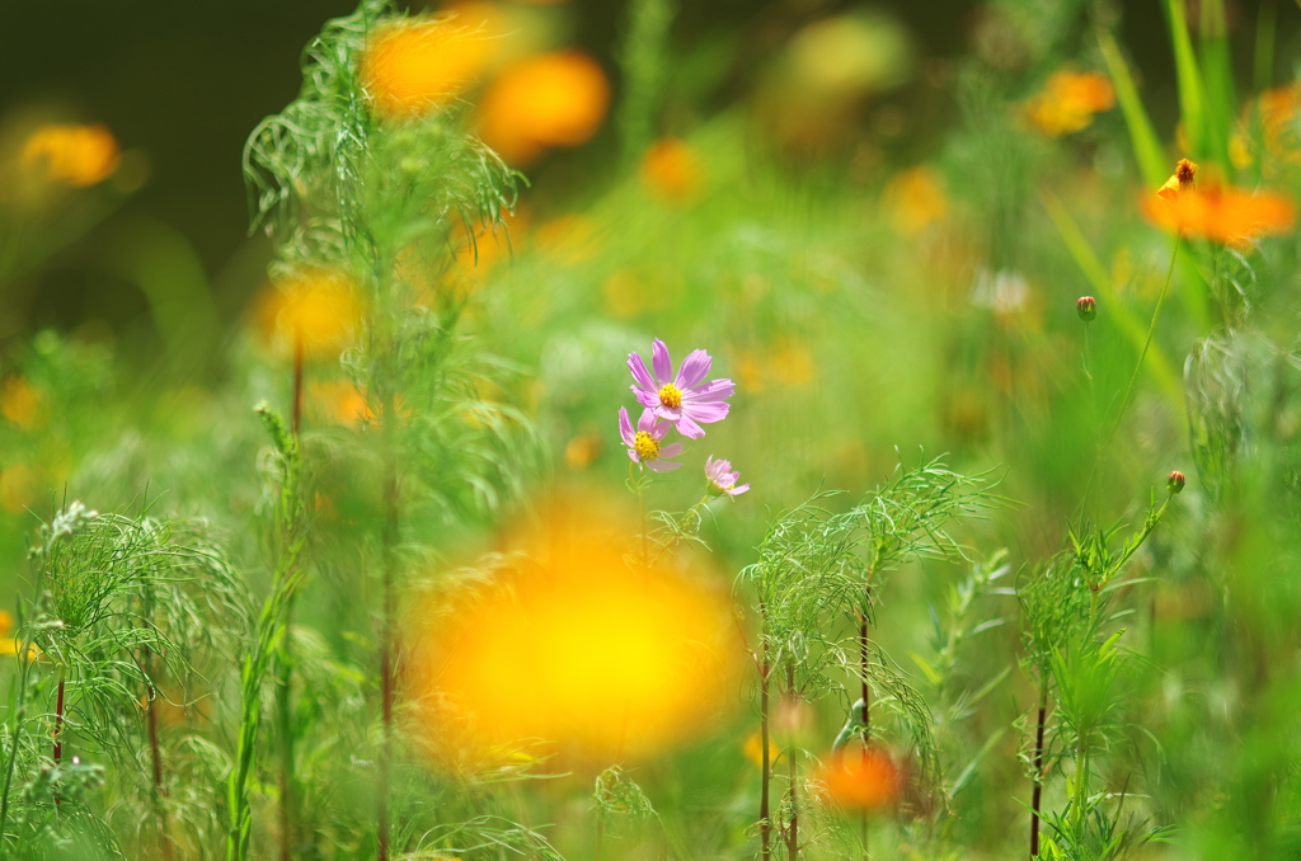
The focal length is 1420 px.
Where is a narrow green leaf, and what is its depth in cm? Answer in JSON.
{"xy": [1136, 116], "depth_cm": 87.3}
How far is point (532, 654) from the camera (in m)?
0.776
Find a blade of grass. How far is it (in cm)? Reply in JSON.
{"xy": [1109, 299], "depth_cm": 76.4}
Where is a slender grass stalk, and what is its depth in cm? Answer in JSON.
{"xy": [1132, 380], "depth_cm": 65.6}
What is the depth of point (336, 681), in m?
0.807
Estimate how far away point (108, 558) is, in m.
0.685
